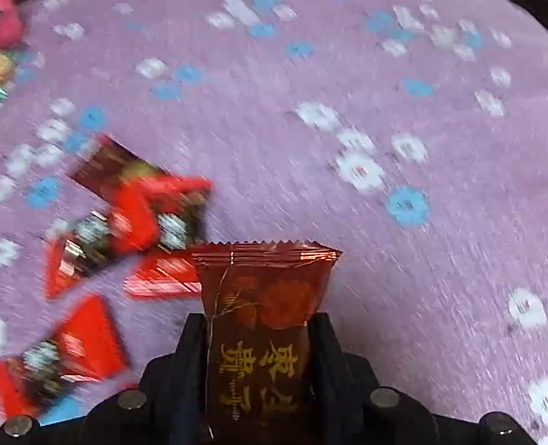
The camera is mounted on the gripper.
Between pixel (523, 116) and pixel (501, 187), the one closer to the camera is pixel (501, 187).
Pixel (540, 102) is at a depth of 21.5 centimeters.
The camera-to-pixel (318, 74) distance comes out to 25.1 centimeters.
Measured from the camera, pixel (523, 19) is 31.6 centimeters away.
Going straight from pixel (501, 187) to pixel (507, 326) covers 7.8 centimeters.
